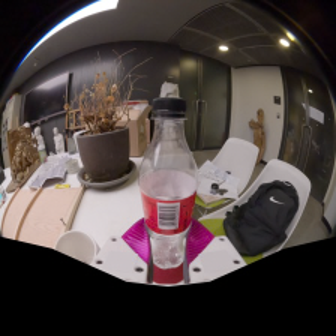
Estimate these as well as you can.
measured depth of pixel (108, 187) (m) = 0.4
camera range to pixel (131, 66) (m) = 1.9
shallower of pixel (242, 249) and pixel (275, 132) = pixel (242, 249)
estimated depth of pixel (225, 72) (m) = 2.7
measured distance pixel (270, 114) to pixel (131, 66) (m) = 3.2
